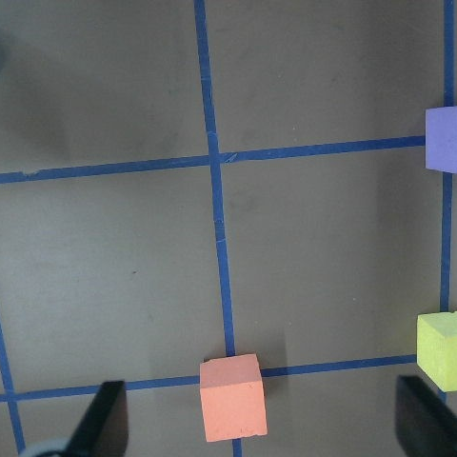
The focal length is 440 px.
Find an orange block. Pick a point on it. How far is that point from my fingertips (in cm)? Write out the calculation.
Where the fingertips would meet: at (258, 387), depth ≈ 16.0 cm
Orange block: at (230, 380), depth ≈ 43.6 cm
Forward = object depth − fingertip depth = 43.6 − 16.0 = 27.6 cm
Right of the fingertips ≈ -0.7 cm
Down from the fingertips ≈ 9.2 cm
Straight-line distance = √(forward² + right² + down²) = √(27.6² + (-0.7)² + 9.2²) = 29.1 cm
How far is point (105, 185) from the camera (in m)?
0.444
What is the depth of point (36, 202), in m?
0.445
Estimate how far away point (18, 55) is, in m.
0.417
